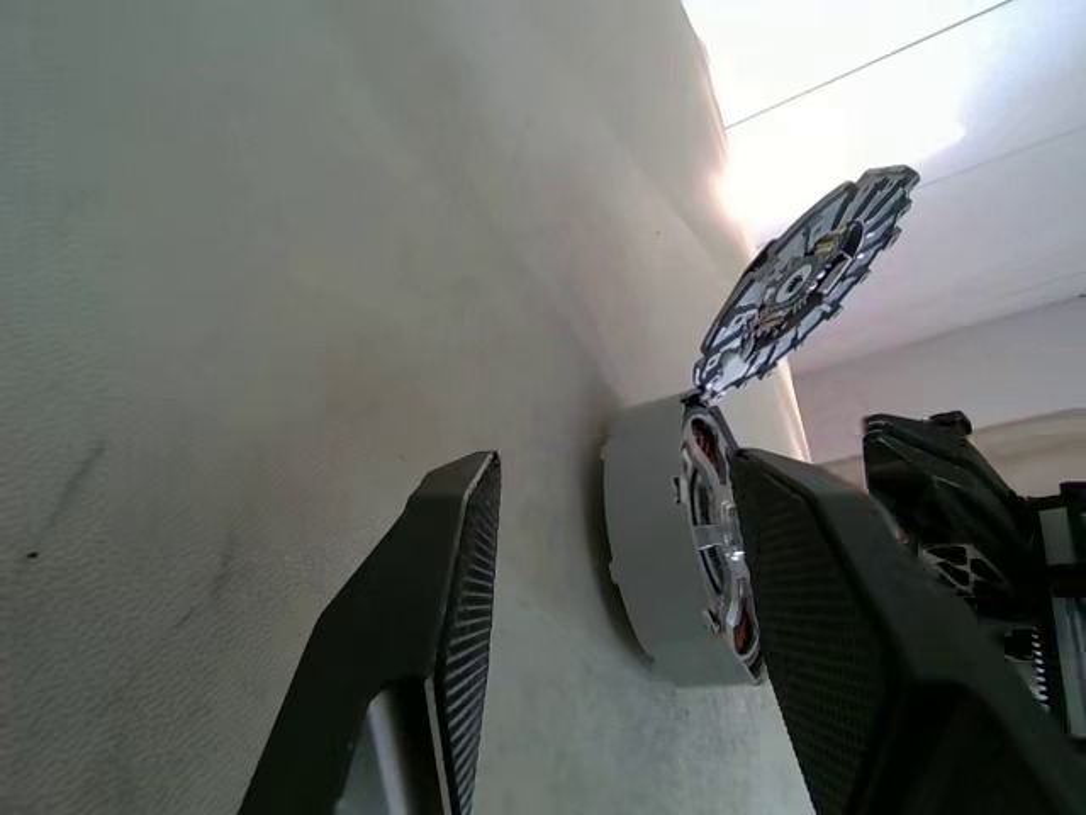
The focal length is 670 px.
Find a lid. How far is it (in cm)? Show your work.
Position in the image: (793, 287)
Edge pixels: (692, 373), (918, 178)
Size in pixels = sqrt((918 - 692)^2 + (373 - 178)^2) = 298 px
Real size ≈ 9.3 cm
Distance from the camera = focal length * real size / size in pixels = 670 * 9.3 / 298 = 20.9 cm
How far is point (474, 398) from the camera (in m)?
0.162
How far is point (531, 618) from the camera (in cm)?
15.6
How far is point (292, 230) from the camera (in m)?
0.124
